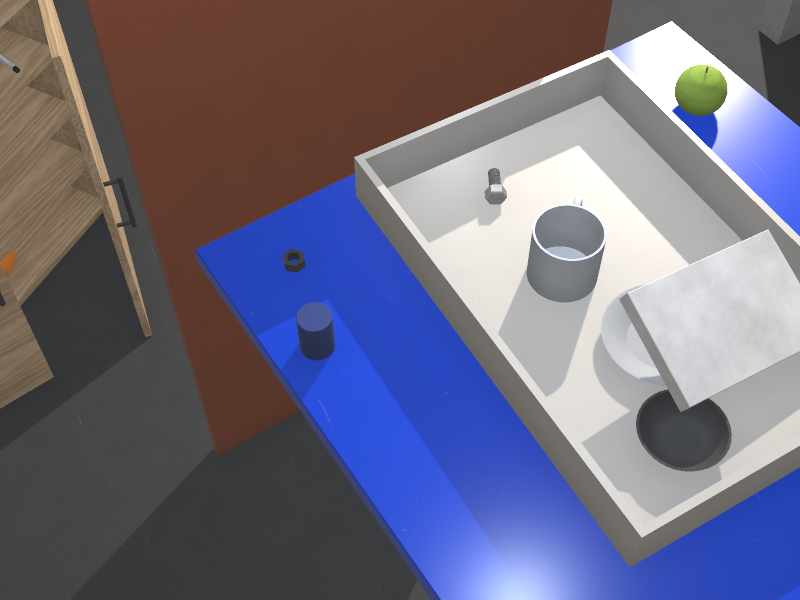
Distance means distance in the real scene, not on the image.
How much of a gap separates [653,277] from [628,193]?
0.14m

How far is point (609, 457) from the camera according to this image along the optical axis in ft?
4.11

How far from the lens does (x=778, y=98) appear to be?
266.9cm

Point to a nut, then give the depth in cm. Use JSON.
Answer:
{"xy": [291, 256], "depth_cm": 142.1}

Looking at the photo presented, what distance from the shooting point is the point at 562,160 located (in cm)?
152.0

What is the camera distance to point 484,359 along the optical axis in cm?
131.0

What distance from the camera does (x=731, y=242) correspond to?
1434 millimetres

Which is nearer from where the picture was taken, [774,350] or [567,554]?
[567,554]

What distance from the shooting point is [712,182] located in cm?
144.1

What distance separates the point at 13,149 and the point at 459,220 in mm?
1100

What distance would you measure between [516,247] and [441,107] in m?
0.41

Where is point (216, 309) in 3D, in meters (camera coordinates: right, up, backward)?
(-0.293, -0.015, -1.790)

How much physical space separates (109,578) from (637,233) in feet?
3.71

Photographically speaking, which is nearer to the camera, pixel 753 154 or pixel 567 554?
pixel 567 554

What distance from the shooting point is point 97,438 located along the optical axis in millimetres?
2138

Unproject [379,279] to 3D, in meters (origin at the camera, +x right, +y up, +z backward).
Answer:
(-0.026, 0.026, -1.406)

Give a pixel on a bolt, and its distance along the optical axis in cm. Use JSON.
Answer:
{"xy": [495, 188], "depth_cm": 145.7}

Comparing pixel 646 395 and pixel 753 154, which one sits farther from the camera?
pixel 753 154

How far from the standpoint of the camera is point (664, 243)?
4.703 feet
